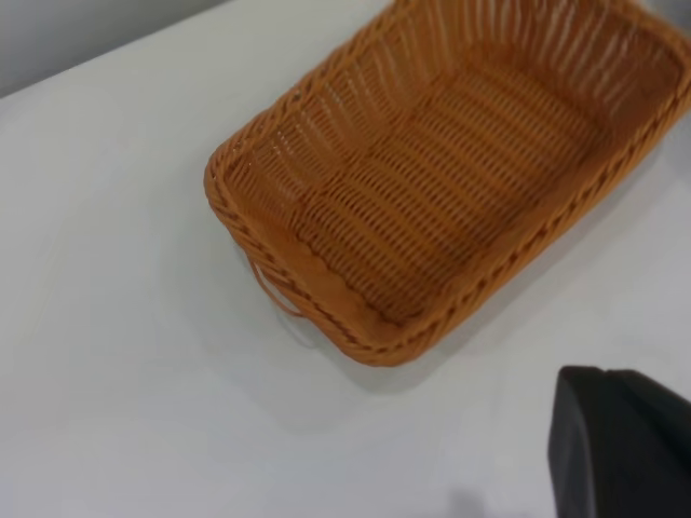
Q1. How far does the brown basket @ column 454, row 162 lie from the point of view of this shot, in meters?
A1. It's about 0.507 m away.

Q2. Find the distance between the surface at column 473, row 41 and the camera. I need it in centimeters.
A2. Estimated at 53.4 cm.

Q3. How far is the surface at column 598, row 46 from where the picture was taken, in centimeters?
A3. Roughly 47.7 cm from the viewpoint.

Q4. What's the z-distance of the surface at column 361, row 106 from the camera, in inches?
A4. Around 19.7 in.

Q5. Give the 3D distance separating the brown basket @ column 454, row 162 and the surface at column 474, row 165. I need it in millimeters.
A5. Somewhere around 16 mm.

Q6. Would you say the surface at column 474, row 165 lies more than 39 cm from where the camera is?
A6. Yes

